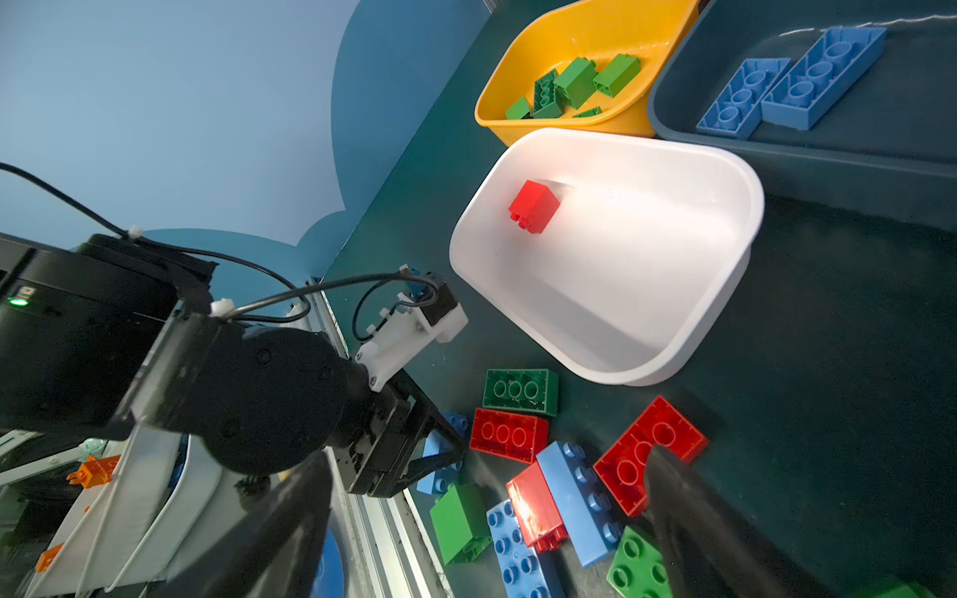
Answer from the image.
Query: To end up at the long blue brick at <583, 503>, does the yellow tub at <596, 30> have to move farther from the camera or closer to it?
Result: closer
Query: Is the red block at <506, 434> down or up from the white tub at <616, 287> as it appears in the image?
Result: down
Query: For moving the yellow tub at <596, 30> to the white tub at <616, 287>, state the direction in the image: up or down.
Result: down
Query: With respect to the red block at <506, 434>, what is the relative position of the long blue brick at <583, 503> along the camera's left/right, up/down and forward/back axes?
Result: 4.2 cm right / 0.8 cm down / 7.1 cm back
Query: So the gripper opens to 4 cm. Is the long blue brick at <583, 503> narrow enough for it?
Result: yes
